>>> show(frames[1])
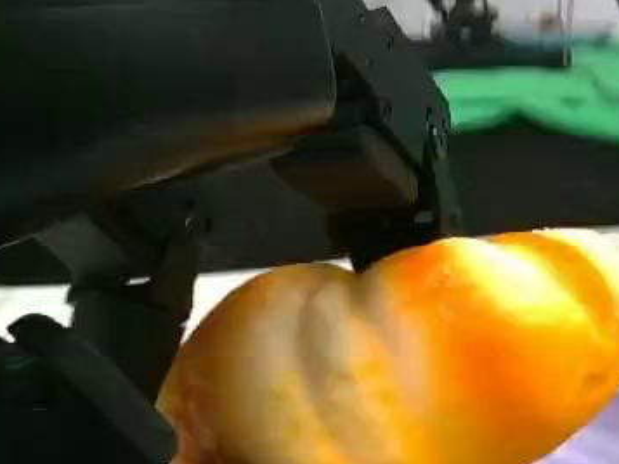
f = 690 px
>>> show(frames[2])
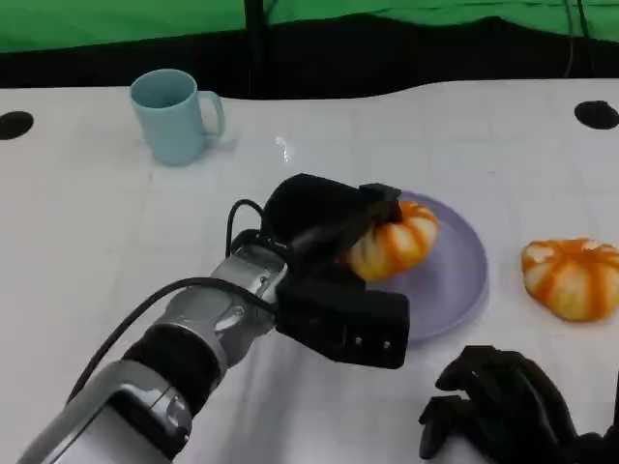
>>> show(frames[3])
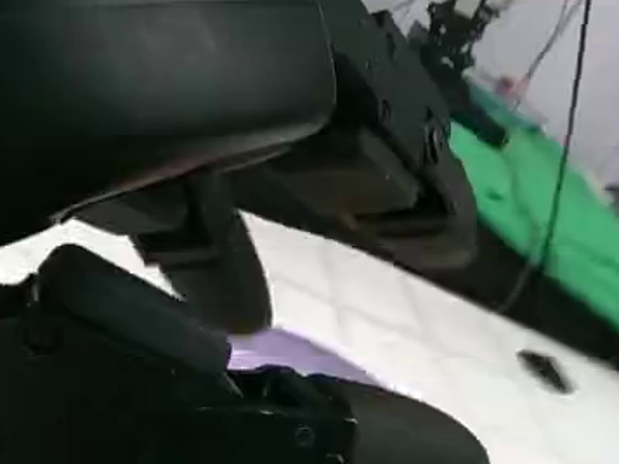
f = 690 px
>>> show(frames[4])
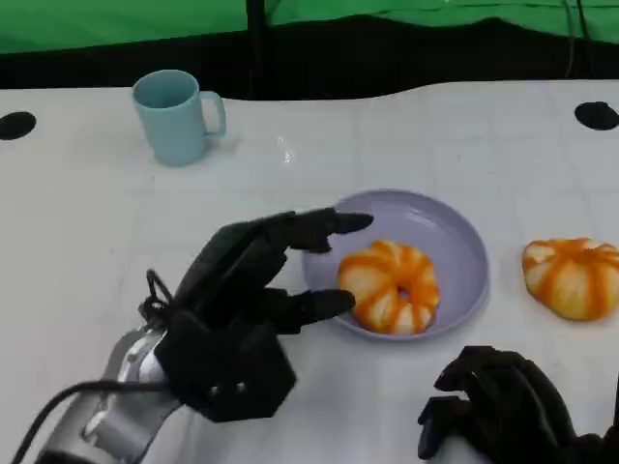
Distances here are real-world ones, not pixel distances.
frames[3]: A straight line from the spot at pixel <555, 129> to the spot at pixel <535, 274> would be 51.0 inches long.
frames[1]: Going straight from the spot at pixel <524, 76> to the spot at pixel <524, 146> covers 8.3 inches.
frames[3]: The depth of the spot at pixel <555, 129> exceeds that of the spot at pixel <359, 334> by 53.0 inches.
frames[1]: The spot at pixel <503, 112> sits 19.8 inches from the camera.
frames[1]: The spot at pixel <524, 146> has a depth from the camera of 20.0 inches.
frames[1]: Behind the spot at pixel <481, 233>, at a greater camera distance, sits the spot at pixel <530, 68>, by 10.2 inches.
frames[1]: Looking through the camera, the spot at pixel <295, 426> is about 4.2 inches away.
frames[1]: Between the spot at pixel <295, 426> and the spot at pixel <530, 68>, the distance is 29.1 inches.
